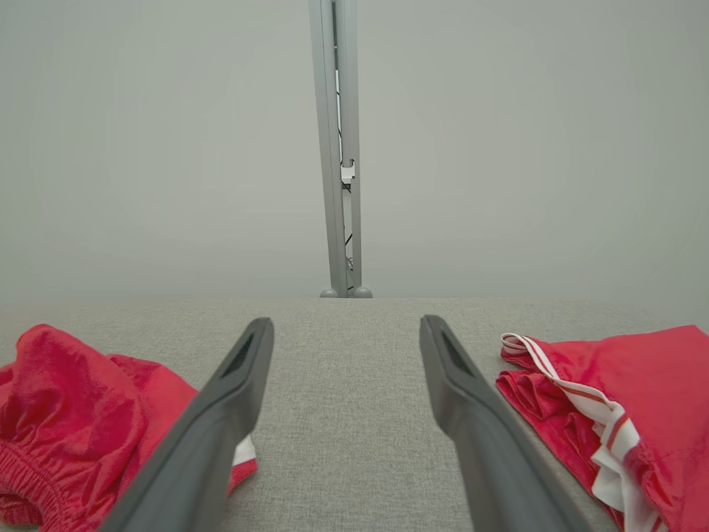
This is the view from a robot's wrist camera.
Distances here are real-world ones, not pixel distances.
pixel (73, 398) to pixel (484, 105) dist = 685 mm
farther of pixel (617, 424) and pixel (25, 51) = Pixel (25, 51)
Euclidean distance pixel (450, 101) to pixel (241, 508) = 651 mm
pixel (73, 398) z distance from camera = 203 mm
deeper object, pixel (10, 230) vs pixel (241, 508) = Pixel (10, 230)
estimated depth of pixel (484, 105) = 639 mm
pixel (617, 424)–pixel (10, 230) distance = 1069 mm
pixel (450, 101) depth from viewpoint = 641 mm
